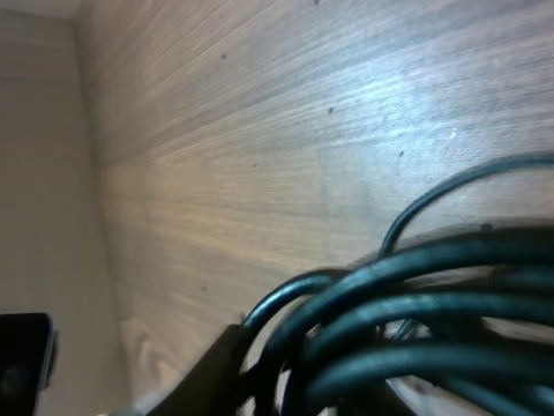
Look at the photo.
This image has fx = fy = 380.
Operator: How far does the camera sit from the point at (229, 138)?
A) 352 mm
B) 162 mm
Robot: A
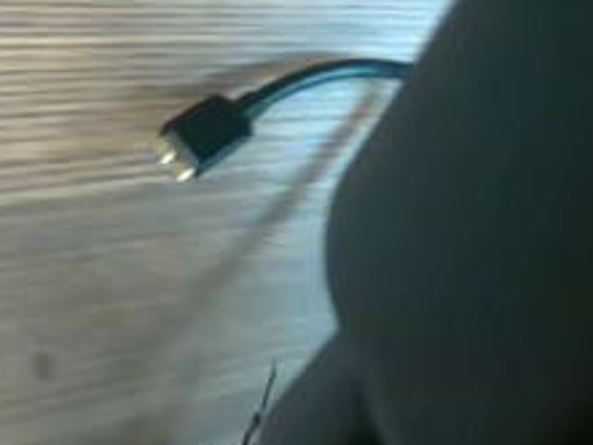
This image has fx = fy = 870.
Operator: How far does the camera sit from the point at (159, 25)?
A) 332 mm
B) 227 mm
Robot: B
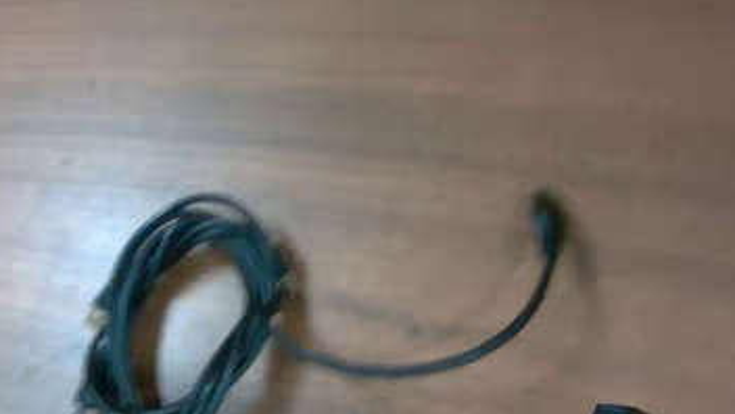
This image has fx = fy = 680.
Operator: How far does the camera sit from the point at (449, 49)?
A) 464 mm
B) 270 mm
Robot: A
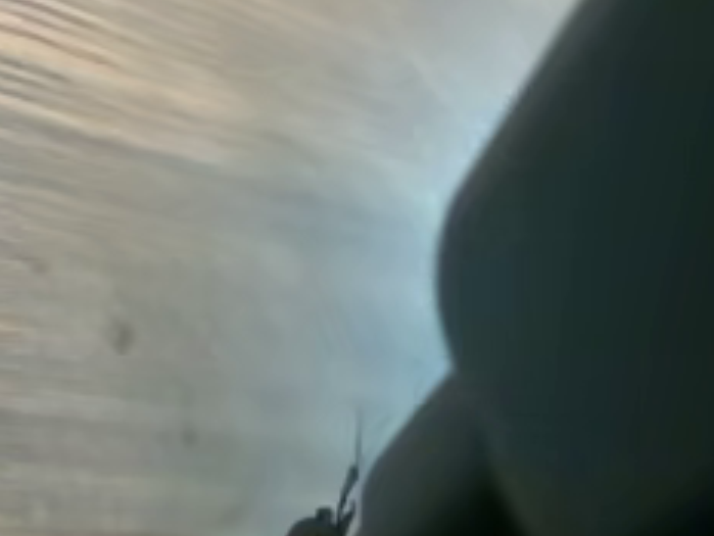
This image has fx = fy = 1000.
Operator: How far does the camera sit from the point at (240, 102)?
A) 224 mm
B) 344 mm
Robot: A
